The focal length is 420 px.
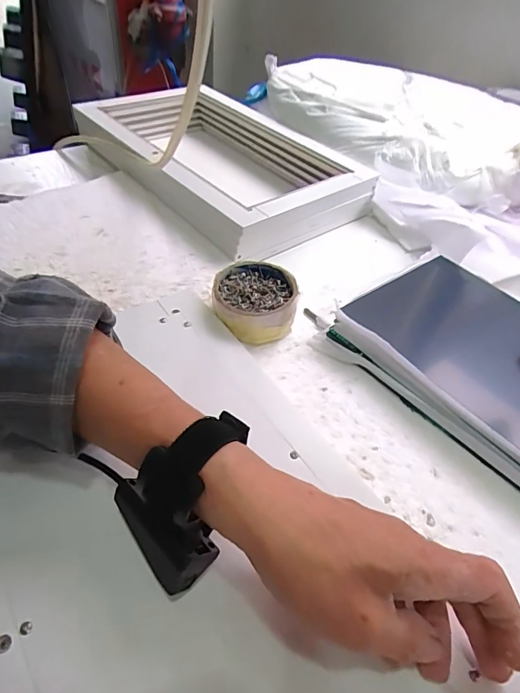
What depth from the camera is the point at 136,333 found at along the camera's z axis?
1.356 feet

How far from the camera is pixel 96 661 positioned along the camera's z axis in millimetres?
229

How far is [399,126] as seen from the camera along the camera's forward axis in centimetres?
66.0

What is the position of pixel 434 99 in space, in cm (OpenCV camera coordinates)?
(32.7, -46.3, 78.9)

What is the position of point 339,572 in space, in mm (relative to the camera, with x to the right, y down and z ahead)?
(36, 103, 191)

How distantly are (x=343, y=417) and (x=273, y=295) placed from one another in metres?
0.14

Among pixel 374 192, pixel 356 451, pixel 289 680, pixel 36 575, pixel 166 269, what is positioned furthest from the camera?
pixel 374 192

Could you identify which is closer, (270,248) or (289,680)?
(289,680)

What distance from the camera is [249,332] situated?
412 mm

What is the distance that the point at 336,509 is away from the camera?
0.21m

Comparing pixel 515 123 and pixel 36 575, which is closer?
pixel 36 575

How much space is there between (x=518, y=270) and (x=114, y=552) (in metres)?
0.57

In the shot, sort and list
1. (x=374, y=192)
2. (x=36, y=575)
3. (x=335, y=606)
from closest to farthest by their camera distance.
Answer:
(x=335, y=606) → (x=36, y=575) → (x=374, y=192)

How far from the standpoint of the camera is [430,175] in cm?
63.3

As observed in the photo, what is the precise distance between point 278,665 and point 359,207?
55.8 centimetres

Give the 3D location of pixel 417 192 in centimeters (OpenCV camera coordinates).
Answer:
(23.1, -22.6, 61.9)

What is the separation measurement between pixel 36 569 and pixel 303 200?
0.47m

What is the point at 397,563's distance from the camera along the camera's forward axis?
19.5cm

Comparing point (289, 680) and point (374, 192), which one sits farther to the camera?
point (374, 192)

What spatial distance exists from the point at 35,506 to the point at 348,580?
21.4cm

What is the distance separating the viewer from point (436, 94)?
0.80 m

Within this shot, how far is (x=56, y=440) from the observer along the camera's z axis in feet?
0.82

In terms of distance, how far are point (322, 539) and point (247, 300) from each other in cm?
26.3
